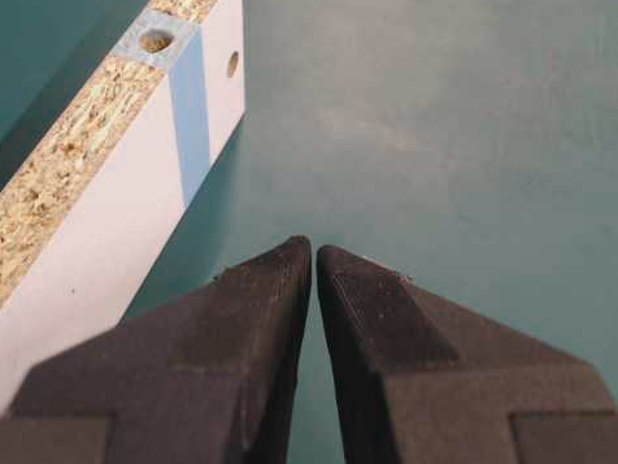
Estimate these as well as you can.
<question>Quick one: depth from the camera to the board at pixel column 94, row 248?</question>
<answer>around 0.172 m</answer>
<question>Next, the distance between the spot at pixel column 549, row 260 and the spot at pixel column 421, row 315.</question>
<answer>around 0.128 m</answer>
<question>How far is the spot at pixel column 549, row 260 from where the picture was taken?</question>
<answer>around 0.218 m</answer>
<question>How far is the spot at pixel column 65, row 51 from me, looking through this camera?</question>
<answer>around 0.255 m</answer>
